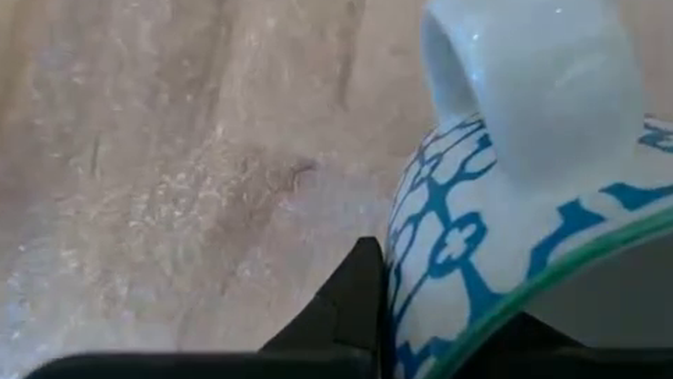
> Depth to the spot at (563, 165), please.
7 centimetres or so.
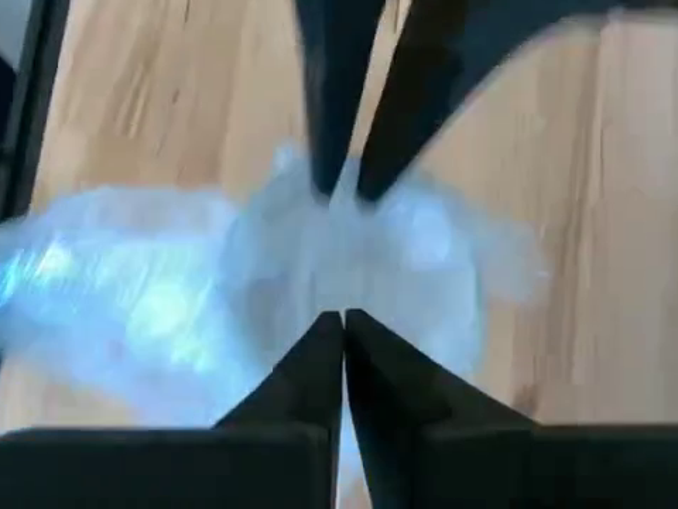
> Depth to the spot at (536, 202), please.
27 centimetres or so.
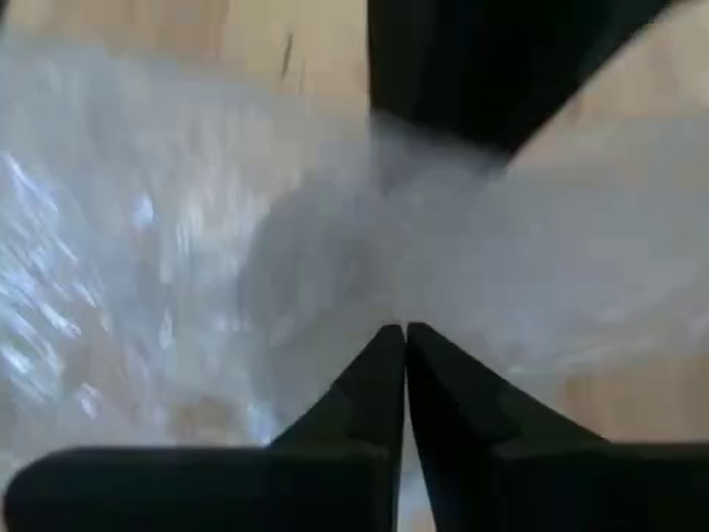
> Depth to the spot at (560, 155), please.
29 centimetres or so.
